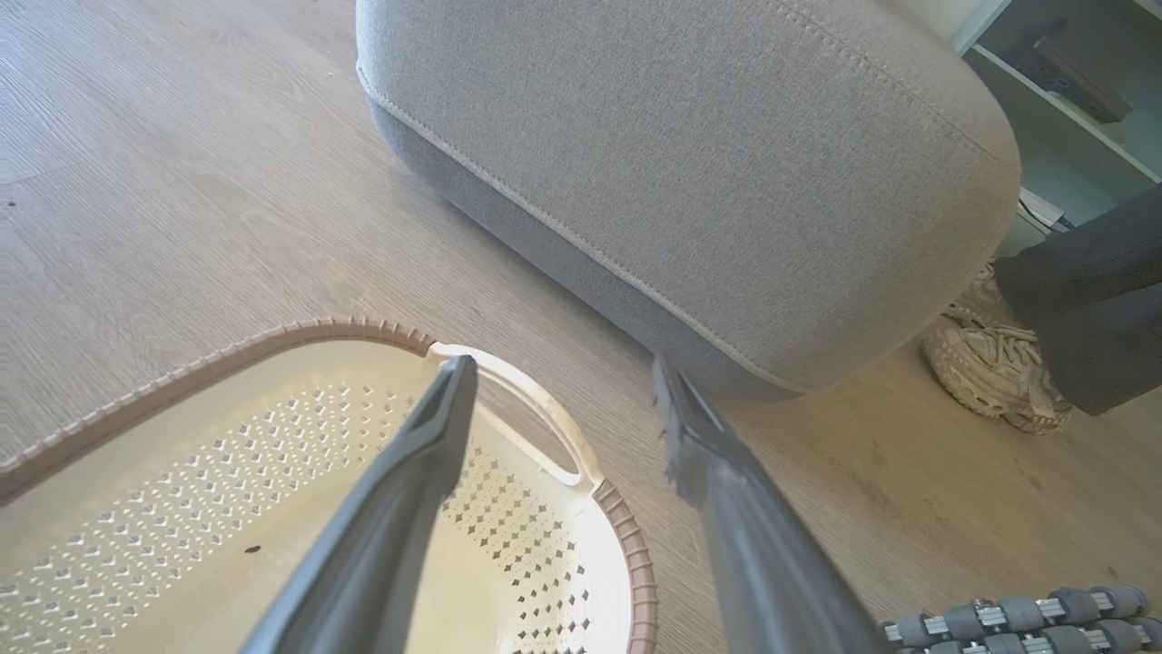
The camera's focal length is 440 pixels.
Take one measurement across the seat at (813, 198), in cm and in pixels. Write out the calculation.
True size ≈ 48.3 cm
Edges: (444, 198), (1017, 198)
Size in pixels = 1017 − 444 = 573 px
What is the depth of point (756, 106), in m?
0.293
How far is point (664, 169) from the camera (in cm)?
33.7
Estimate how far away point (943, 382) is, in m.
0.737
